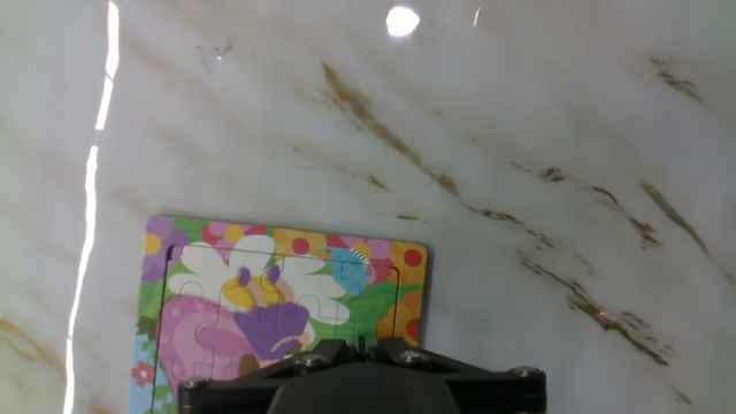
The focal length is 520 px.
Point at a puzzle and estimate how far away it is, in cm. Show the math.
Position in the image: (257, 289)
Edge pixels: (138, 313), (416, 341)
Size in the image = sqrt((416 - 138)**2 + (341 - 313)**2) = 279 px
Physical size ~ 14.7 cm
Depth = focal length * physical size / size in the image = 520 * 14.7 / 279 = 27.4 cm
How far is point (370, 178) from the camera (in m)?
0.272
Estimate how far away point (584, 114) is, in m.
0.264
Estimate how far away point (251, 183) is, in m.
0.275
